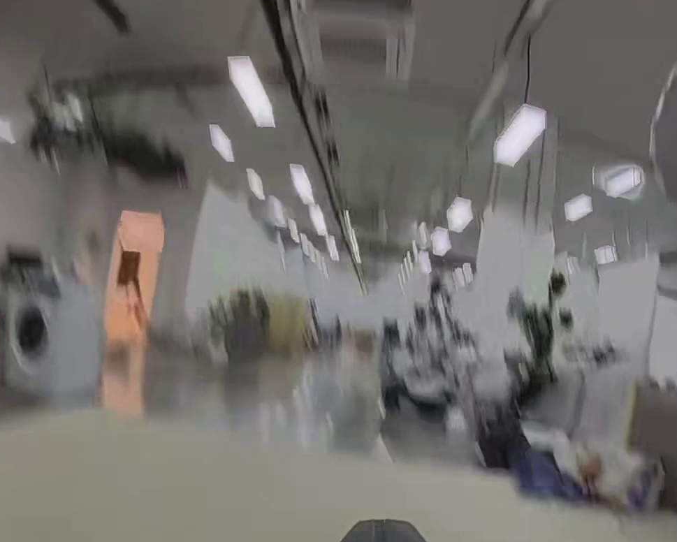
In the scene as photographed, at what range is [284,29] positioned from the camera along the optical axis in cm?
377.9

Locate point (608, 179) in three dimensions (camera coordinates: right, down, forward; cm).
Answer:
(548.0, -220.2, 697.1)

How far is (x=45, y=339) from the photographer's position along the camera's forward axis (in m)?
2.34

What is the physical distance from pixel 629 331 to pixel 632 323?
0.243 ft

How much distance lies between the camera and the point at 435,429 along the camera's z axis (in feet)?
12.28

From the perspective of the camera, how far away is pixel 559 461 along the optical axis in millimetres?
1054

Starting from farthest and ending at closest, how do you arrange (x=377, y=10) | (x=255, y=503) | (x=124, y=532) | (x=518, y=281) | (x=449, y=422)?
(x=518, y=281), (x=449, y=422), (x=377, y=10), (x=255, y=503), (x=124, y=532)

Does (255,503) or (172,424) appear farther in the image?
(172,424)

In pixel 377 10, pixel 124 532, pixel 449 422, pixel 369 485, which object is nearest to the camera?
pixel 124 532

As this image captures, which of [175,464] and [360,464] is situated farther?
[360,464]

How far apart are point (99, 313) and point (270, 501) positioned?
8.971 feet

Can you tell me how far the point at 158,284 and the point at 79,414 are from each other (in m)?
6.55

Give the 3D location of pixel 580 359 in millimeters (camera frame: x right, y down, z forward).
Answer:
(1755, 583, 2464)

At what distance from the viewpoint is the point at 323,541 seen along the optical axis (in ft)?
1.99

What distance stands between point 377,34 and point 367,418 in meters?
3.71

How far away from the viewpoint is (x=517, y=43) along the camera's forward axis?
12.889ft

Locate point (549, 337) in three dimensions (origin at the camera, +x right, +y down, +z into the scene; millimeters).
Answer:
(1529, 436, 2582)

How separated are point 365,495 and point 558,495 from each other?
23.60 inches

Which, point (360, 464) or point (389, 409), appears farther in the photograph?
point (389, 409)

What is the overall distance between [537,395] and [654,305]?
3.899 feet

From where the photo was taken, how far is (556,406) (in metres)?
3.65

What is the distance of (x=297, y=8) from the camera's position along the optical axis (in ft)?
9.84

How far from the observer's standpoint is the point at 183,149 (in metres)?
7.50
